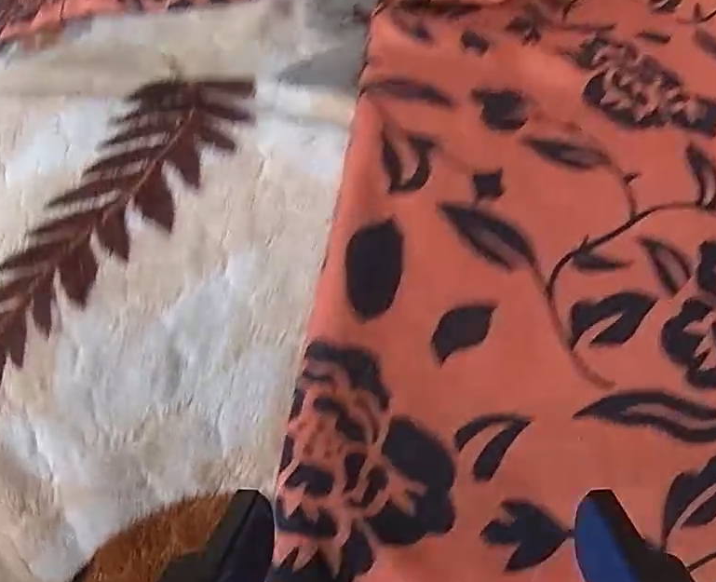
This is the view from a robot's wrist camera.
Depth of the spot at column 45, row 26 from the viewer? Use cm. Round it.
It's about 28 cm away.
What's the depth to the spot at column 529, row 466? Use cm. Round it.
About 15 cm.
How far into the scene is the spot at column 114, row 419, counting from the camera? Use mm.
Looks like 166 mm.
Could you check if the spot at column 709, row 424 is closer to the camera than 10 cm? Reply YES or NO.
NO.
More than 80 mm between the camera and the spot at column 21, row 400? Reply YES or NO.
YES.
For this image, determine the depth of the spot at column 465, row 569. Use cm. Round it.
Roughly 13 cm from the viewpoint.
